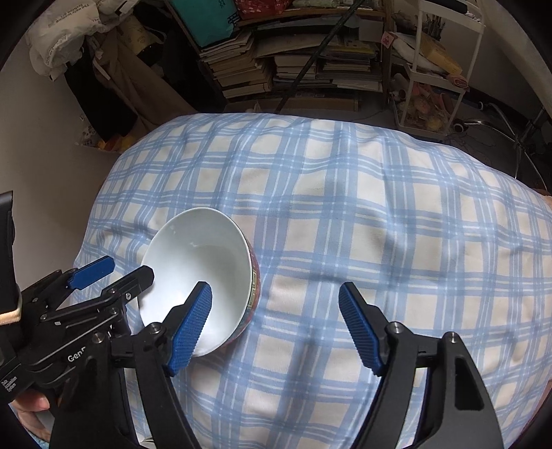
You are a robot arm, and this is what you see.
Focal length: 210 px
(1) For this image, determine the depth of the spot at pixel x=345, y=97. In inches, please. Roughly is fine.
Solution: ~27 in.
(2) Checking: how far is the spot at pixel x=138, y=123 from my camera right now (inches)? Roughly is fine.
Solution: ~27 in.
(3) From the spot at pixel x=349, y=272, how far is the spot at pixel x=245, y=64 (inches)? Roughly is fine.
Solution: ~31 in.
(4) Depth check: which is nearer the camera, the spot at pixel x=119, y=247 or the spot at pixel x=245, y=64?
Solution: The spot at pixel x=119, y=247.
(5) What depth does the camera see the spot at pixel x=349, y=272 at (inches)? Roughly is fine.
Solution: ~6 in.
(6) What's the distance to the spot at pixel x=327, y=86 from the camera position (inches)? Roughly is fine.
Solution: ~26 in.
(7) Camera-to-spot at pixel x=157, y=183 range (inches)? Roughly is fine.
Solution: ~10 in.
